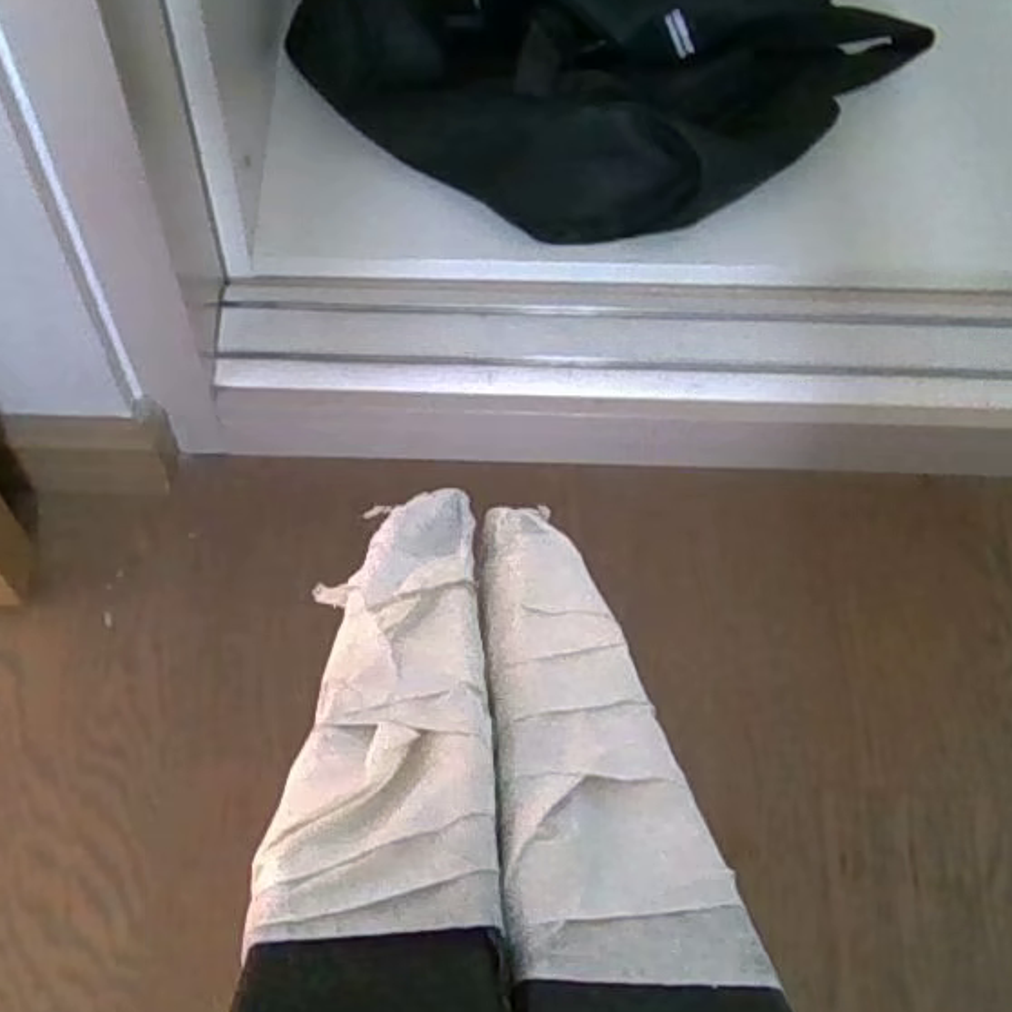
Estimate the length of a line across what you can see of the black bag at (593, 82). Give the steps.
Actual span ≈ 39.0 cm
Edge pixels: (311, 82), (869, 82)
Span in pixels = 869 − 311 = 558 px
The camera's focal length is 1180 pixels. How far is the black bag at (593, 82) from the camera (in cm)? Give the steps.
Depth = focal length × actual span ÷ span in pixels = 1180 × 39.0 ÷ 558 = 82.5 cm
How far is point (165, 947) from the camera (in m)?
0.70
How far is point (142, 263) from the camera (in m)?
0.65
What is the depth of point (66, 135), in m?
0.55
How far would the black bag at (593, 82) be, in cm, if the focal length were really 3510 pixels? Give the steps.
Depth = focal length × actual span ÷ span in pixels = 3510 × 39.0 ÷ 558 = 245.3 cm
